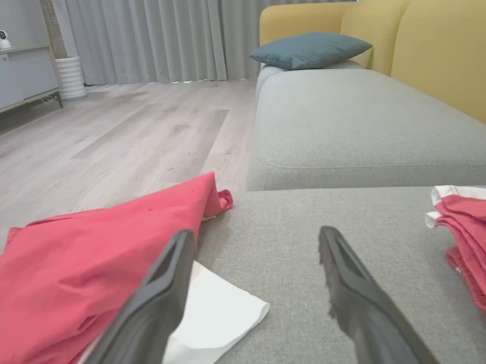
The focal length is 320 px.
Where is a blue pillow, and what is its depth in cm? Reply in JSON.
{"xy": [314, 50], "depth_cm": 153.6}
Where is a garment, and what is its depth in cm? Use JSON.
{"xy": [66, 273], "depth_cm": 22.9}
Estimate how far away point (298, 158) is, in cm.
61.2
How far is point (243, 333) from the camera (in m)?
0.225
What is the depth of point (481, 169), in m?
0.573
